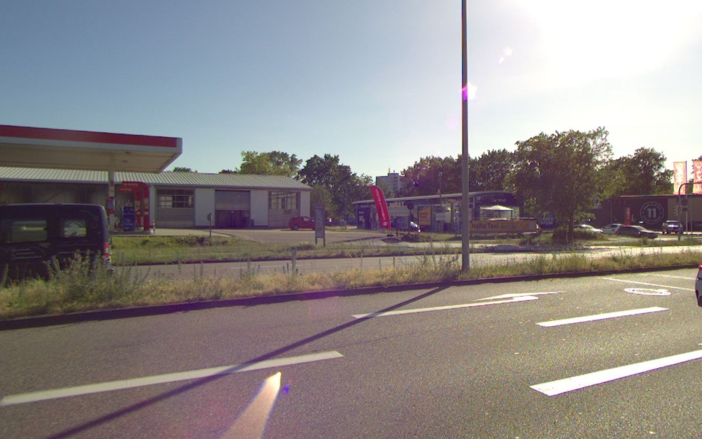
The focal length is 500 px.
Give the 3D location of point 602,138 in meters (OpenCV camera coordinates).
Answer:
(19.72, -6.13, 37.28)

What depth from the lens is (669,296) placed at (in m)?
8.70

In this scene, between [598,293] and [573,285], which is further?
[573,285]

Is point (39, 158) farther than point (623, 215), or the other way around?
point (623, 215)

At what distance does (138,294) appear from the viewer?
7856mm

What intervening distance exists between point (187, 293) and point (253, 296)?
1.02 meters

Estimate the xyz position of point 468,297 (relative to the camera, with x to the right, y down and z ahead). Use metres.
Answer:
(2.11, 1.32, 8.65)

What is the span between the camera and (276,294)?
28.1 feet

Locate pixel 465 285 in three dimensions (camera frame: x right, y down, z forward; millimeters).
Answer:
(2319, 1284, 9843)

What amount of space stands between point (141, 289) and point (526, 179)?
3345 centimetres

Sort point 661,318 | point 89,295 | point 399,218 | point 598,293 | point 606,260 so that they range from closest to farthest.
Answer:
1. point 661,318
2. point 89,295
3. point 598,293
4. point 606,260
5. point 399,218

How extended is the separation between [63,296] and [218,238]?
22530 millimetres

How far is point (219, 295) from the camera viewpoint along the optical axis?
8.29m

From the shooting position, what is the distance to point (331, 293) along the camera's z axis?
8990 mm

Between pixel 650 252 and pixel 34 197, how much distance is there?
172 ft

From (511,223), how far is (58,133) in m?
32.7

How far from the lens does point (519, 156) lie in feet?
127

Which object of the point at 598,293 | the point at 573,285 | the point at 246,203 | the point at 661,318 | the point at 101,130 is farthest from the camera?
the point at 246,203

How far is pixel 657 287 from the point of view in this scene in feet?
31.6

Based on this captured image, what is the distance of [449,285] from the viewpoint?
9961 millimetres

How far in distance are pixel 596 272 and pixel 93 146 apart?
30712mm

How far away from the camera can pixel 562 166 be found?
3585cm

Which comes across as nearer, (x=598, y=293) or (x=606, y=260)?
(x=598, y=293)
